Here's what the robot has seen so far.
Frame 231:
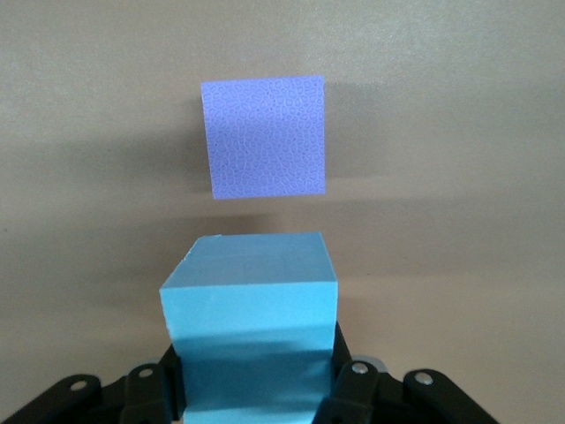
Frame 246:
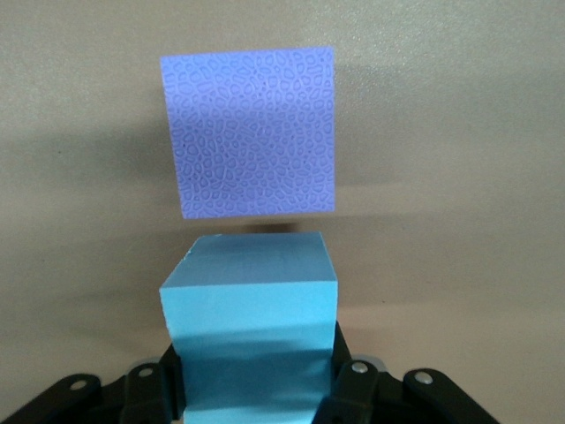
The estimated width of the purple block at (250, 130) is 2 inches.
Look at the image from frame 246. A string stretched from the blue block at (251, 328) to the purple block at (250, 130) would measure 3 inches.
